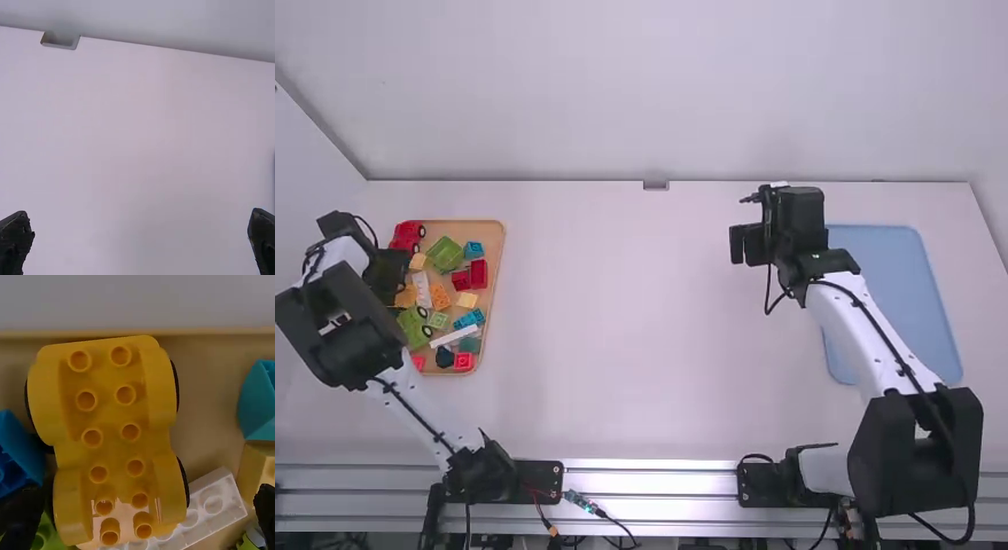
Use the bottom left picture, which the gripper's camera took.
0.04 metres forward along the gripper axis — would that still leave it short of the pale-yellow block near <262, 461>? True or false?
false
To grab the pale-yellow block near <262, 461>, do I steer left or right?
right
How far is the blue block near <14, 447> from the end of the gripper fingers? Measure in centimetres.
~6 centimetres
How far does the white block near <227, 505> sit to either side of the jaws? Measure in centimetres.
right: 5 centimetres
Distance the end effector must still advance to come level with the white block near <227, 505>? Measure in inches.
~1 inch
